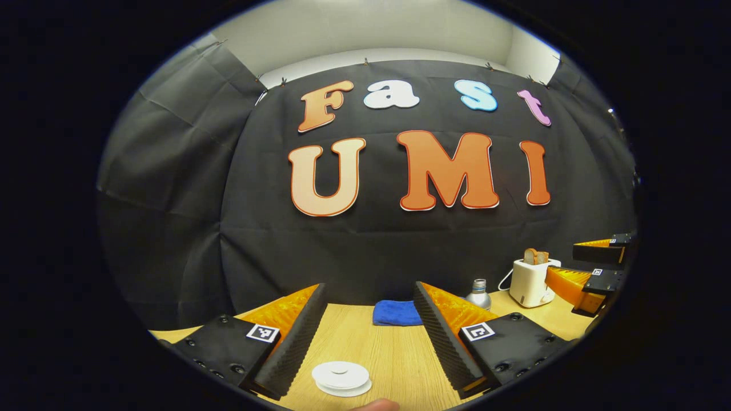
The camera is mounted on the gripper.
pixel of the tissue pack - can't see any tissue pack
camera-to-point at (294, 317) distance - 9 centimetres
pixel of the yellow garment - no yellow garment visible
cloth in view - yes
